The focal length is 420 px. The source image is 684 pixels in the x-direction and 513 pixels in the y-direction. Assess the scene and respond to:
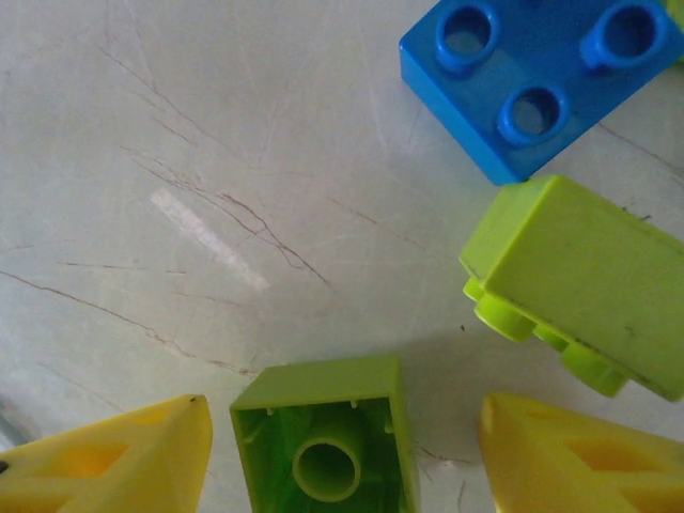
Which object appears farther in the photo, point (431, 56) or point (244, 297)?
point (244, 297)

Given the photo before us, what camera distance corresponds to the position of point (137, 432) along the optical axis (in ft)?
0.240

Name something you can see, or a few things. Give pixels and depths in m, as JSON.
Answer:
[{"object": "upside-down green brick", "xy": [326, 433], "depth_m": 0.082}, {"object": "blue brick", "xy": [534, 75], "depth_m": 0.065}]

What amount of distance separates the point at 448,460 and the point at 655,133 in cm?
8.1

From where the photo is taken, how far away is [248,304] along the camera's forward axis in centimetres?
10.0

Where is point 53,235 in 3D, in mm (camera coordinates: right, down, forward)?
(-73, -6, 107)

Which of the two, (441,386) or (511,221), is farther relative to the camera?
(441,386)

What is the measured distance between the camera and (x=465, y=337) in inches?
3.63

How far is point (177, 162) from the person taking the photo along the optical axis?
0.098 m

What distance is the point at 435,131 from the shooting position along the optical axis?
88 mm

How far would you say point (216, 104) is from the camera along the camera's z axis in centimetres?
9.5

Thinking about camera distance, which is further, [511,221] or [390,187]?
[390,187]

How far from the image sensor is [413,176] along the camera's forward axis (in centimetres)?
9.0

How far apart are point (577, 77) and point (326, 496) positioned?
0.087 metres

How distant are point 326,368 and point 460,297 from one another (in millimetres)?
33

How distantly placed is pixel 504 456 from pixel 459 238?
0.144 feet

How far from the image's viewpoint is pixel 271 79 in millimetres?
92

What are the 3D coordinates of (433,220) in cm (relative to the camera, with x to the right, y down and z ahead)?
(2.1, -0.8, 9.0)
